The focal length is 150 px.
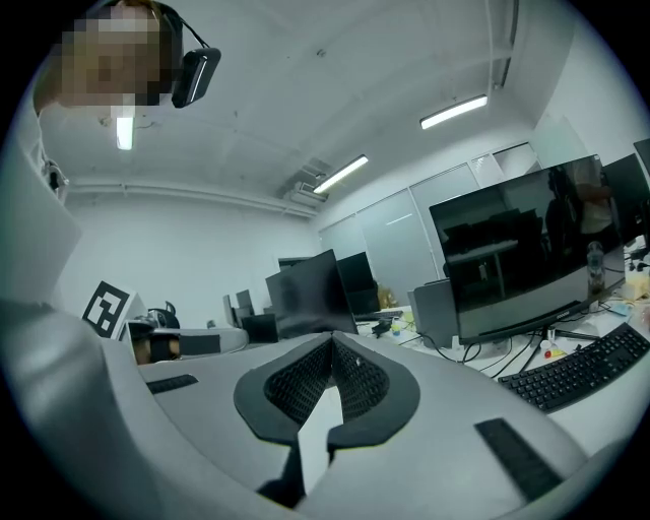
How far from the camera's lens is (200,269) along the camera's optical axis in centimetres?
190.0

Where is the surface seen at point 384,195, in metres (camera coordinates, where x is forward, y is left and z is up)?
(2.807, -1.014, 1.249)

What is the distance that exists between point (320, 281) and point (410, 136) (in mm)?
3394

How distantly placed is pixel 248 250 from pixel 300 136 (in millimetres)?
2238

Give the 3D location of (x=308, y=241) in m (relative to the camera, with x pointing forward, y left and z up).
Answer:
(3.864, 0.629, 0.452)

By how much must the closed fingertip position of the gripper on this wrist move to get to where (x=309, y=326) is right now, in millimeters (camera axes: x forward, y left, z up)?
(575, 104, -266)

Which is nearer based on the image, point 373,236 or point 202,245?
point 202,245

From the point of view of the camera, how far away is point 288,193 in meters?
3.284

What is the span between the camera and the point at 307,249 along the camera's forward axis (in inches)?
148.40

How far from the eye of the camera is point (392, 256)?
2774mm

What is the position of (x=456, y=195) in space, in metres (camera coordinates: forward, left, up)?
(2.030, -2.053, 1.055)

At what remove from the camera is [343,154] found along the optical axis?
294.0 centimetres

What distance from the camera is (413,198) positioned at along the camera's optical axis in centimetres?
247.7

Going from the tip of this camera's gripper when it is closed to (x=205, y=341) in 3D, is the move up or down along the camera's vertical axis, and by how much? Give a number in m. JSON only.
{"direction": "down", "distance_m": 0.029}

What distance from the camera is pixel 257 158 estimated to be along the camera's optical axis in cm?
229.3

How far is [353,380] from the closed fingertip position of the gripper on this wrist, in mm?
40

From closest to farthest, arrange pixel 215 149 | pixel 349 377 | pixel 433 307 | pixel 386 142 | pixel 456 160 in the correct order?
pixel 349 377
pixel 433 307
pixel 215 149
pixel 456 160
pixel 386 142

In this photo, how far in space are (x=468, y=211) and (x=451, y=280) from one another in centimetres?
16.7

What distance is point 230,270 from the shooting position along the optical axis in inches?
88.94

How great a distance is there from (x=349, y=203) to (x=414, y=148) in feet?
5.705

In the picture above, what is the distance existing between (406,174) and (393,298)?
2.371 metres

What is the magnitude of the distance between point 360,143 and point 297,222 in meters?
2.321

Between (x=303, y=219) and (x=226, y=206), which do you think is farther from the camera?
(x=303, y=219)

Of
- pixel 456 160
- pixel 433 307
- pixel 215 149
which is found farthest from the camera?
pixel 456 160

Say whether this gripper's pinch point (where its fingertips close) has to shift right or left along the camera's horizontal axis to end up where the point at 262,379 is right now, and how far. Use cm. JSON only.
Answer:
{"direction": "left", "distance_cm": 2.4}

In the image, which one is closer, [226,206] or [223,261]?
[223,261]

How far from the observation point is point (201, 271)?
1906 mm
